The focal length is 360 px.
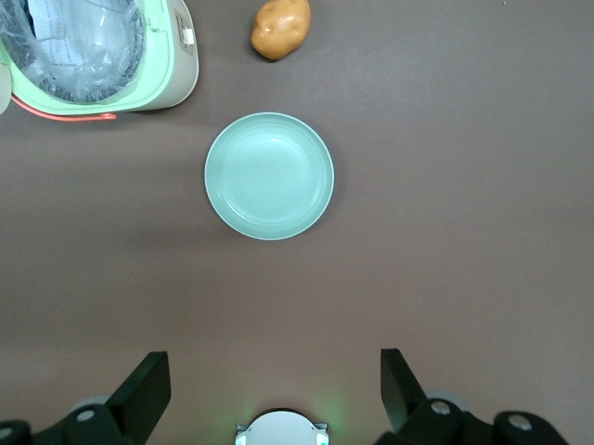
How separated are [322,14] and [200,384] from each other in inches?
26.60

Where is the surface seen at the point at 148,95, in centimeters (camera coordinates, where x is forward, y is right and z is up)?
(37.7, -16.2, 13.6)

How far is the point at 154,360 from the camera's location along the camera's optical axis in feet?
0.420

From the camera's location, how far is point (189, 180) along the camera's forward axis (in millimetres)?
572

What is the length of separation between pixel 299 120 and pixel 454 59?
0.810ft

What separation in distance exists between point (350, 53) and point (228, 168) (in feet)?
0.821

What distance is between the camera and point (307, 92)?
53.7 cm

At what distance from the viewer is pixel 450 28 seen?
1.692 feet

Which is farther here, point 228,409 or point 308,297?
point 228,409

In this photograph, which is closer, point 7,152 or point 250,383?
point 7,152

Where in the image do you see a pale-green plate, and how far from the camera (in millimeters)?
(269, 175), 565 millimeters

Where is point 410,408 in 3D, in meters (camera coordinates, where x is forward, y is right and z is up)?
(0.103, 0.032, -0.054)

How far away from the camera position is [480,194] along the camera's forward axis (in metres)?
0.590

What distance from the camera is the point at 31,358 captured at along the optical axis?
2.173ft

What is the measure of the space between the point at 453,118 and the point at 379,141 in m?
0.120

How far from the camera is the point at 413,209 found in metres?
0.594

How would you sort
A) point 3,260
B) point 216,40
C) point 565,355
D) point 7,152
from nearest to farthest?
point 216,40 < point 7,152 < point 3,260 < point 565,355

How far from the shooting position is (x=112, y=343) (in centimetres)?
65.7
